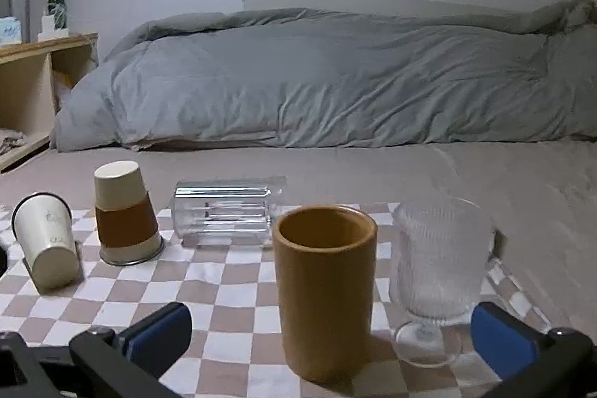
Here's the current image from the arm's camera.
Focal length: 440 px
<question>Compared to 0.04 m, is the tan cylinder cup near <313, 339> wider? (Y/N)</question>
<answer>Y</answer>
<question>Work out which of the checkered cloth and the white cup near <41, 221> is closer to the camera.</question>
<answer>It's the checkered cloth.</answer>
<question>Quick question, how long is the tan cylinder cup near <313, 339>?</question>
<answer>Best guess, 0.134 m.</answer>
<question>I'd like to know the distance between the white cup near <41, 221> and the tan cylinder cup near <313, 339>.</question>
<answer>It's about 0.346 m.</answer>
